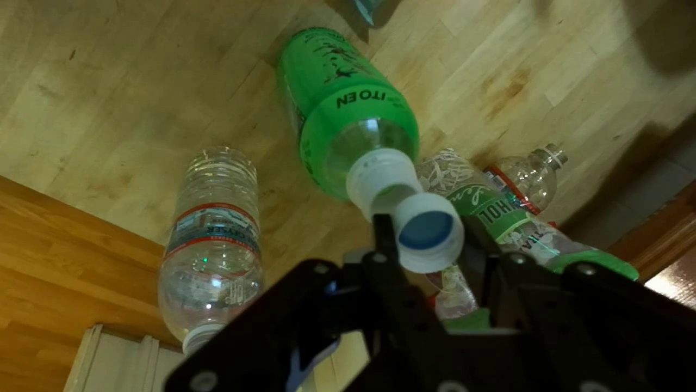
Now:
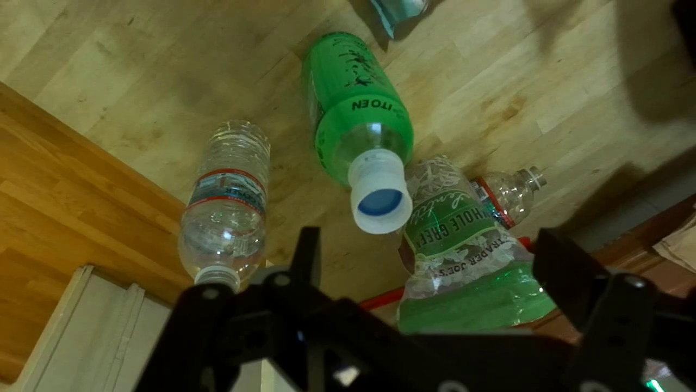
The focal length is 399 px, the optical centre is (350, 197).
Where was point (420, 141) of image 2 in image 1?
[421, 136]
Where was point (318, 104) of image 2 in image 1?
[297, 110]
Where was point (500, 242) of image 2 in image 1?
[538, 235]
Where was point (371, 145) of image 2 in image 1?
[369, 146]
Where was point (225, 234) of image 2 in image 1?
[213, 281]
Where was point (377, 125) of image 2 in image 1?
[372, 121]
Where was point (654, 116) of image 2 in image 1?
[671, 66]
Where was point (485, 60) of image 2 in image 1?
[478, 35]
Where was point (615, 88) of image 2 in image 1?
[625, 42]
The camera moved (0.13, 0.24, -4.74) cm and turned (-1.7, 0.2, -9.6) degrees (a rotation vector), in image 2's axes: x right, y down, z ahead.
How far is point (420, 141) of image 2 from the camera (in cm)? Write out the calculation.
Match in image 1: (421, 136)
Lens distortion: small
Corrected for the turn = (421, 136) rotated by (1.7, -0.2, 9.6) degrees = (430, 137)
Disparity in x = 430 − 420 = 10 px
Pixels from centre = 430 − 350 = 80 px
Depth = (focal length × move right − pixels from centre × move ahead) / disparity = (399 × 0.13 − 80 × (-4.74)) / 10 = (51.87 − (-379.2)) / 10 = 431.07 / 10 = 43.1 cm
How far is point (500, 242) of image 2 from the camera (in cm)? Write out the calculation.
Match in image 1: (538, 235)
Lens distortion: small
Corrected for the turn = (538, 235) rotated by (1.7, -0.2, 9.6) degrees = (528, 254)
Disparity in x = 528 − 500 = 28 px
Pixels from centre = 528 − 350 = 178 px
Depth = (focal length × move right − pixels from centre × move ahead) / disparity = (399 × 0.13 − 178 × (-4.74)) / 28 = (51.87 − (-843.72)) / 28 = 895.59 / 28 = 32.0 cm
